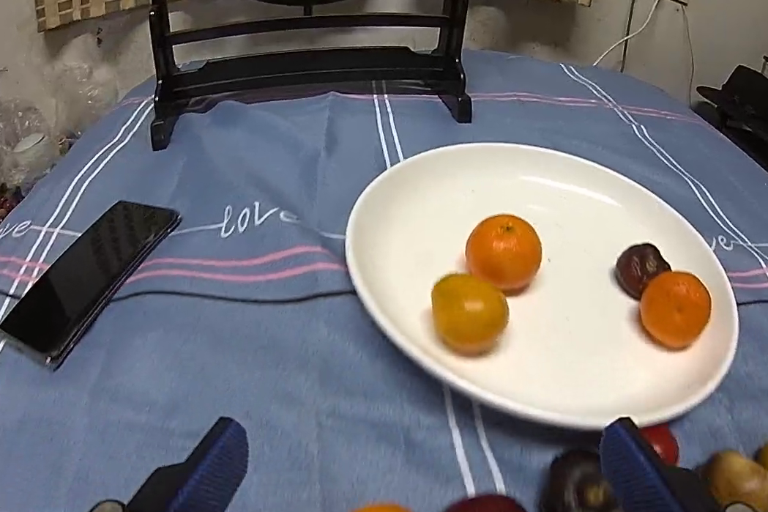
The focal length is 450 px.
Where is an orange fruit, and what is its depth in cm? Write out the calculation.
Position in the image: (501, 250)
Opposite edges: (472, 232), (538, 269)
Size in the image = √((538 - 472)² + (269 - 232)²) = 76 px
Real size ≈ 4.4 cm
Depth = focal length × real size / size in the image = 450 × 4.4 / 76 = 26.1 cm
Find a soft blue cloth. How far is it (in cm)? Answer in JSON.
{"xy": [135, 385], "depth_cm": 20.3}
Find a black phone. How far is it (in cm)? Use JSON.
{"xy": [66, 299], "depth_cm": 22.8}
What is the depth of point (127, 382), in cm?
20.3
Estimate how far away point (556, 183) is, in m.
0.350
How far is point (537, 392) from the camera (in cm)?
22.0
